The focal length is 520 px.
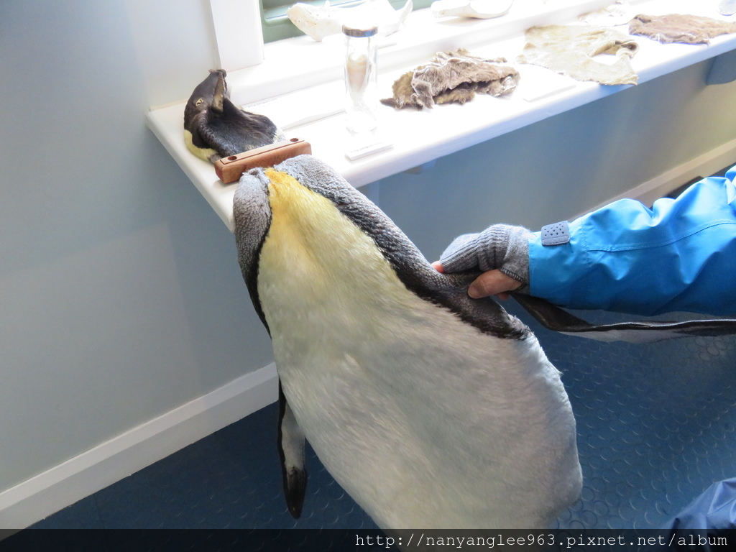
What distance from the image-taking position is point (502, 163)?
1278mm

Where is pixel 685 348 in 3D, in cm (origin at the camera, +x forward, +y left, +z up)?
(138, -84, -19)

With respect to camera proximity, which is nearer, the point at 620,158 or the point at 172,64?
the point at 172,64

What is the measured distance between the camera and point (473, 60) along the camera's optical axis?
92 cm

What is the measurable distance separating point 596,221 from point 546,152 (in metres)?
0.81

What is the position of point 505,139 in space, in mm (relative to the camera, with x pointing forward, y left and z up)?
(1230, -325, 322)

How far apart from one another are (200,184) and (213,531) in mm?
764

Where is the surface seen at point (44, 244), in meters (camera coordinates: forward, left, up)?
(0.83, 0.51, 0.05)

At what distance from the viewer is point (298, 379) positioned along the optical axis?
620 mm

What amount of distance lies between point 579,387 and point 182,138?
1.07 m

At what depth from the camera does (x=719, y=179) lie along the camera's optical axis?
0.66 m

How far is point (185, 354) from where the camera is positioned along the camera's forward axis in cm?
111

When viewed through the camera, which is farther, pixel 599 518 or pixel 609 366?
pixel 609 366

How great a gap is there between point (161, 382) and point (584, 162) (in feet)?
4.12

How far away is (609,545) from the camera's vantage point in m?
1.02

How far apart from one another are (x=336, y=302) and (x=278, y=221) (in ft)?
0.35

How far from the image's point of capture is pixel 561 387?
613 mm

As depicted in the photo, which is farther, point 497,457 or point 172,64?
point 172,64

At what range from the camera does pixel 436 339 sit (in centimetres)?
54

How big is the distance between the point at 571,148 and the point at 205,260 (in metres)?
1.01

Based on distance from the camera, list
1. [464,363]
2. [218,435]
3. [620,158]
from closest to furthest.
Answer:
[464,363]
[218,435]
[620,158]

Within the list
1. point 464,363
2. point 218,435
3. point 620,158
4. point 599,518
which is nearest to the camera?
point 464,363

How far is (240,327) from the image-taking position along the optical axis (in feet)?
3.77
